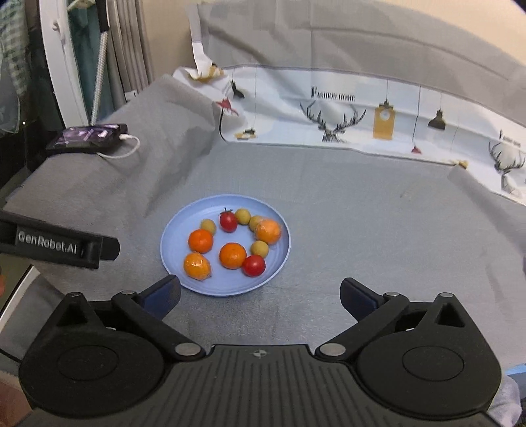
- Suppose the phone leans over sideways onto the wrapped orange near x=269, y=231. Which side of the phone should be propped, right or left, camera's view?
- right
- Sweeping across the picture rightward, which of the phone or the wrapped orange near x=269, y=231 gets touched first?
- the phone
- In image coordinates where y increases downward, which object has the smaller y value: the wrapped orange near x=269, y=231 or the phone?
- the phone
